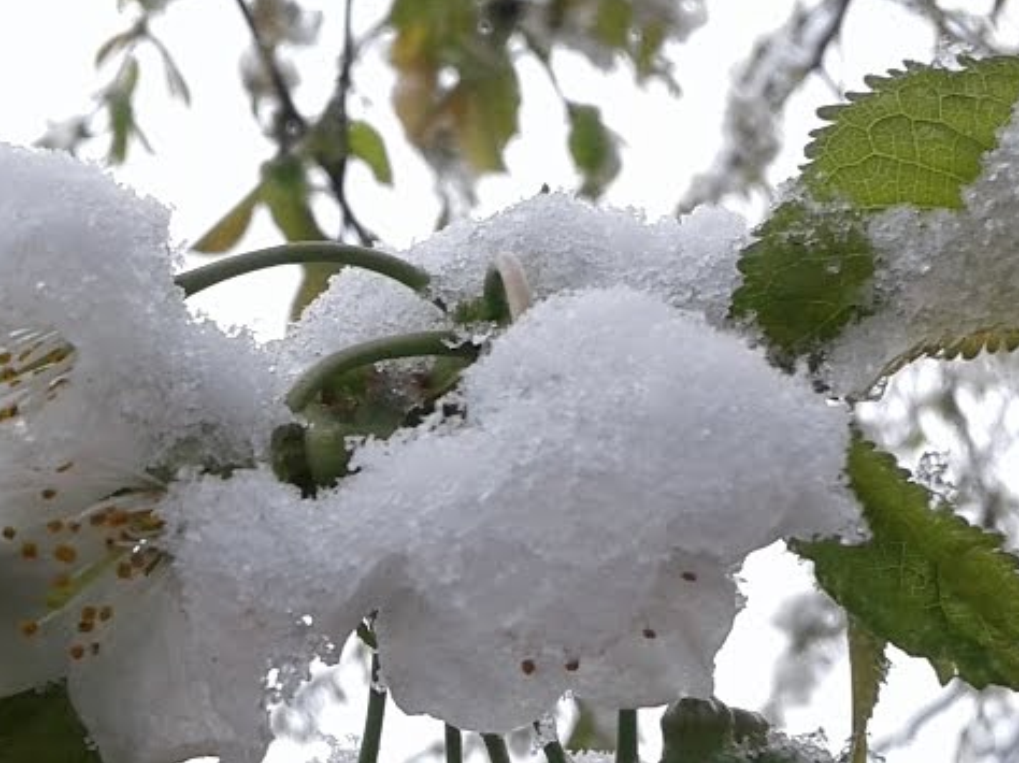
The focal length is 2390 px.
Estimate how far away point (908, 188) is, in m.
0.20
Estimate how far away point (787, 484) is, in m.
0.18
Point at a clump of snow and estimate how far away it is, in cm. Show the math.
Location: (585, 510)
Edge pixels: (381, 637), (805, 383)
Size in the image = sqrt((805 - 381)^2 + (637 - 383)^2) = 494 px
Physical size: about 3.8 cm
Distance from the camera = focal length * physical size / size in the image = 2390 * 3.8 / 494 = 18.4 cm
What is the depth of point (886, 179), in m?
0.20
